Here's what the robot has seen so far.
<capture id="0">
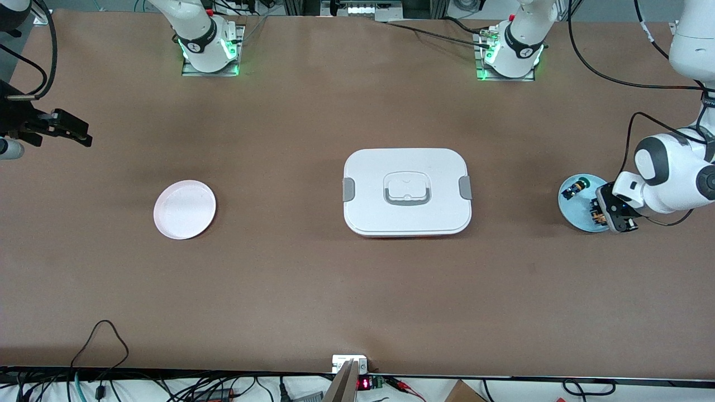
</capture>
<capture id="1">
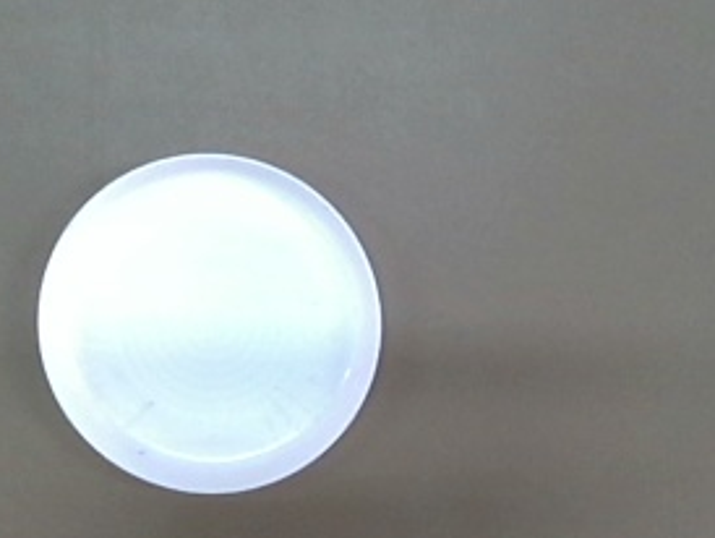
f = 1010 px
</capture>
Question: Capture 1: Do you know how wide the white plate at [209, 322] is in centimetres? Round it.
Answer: 19 centimetres.

